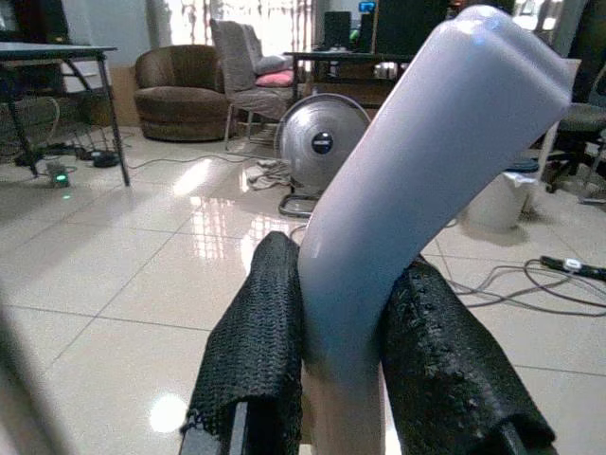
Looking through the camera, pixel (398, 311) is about 0.07 m away.
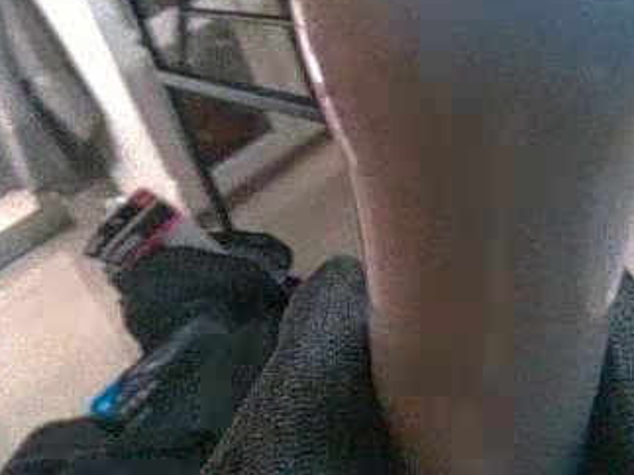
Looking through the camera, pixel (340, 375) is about 0.07 m away.
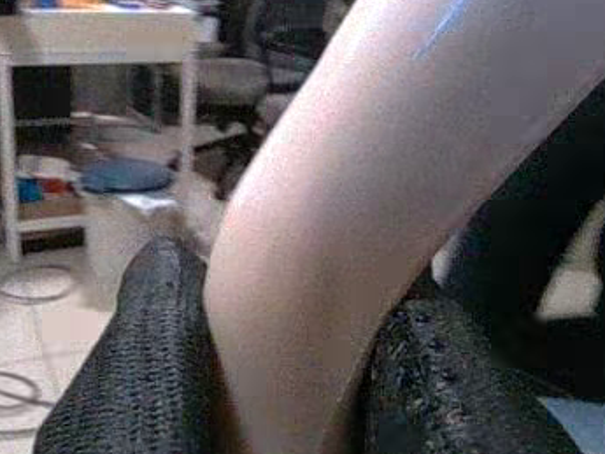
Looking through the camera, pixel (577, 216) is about 1.03 m away.
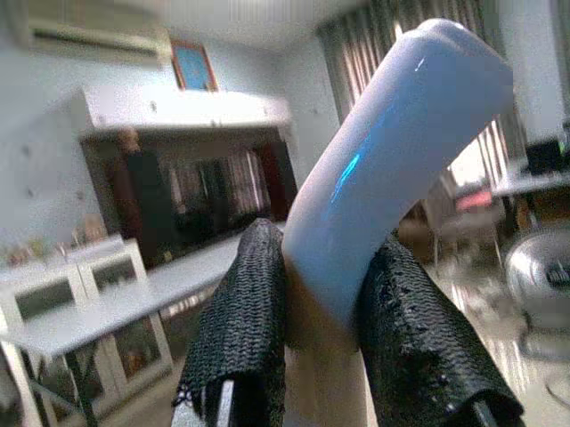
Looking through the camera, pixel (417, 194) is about 0.07 m away.
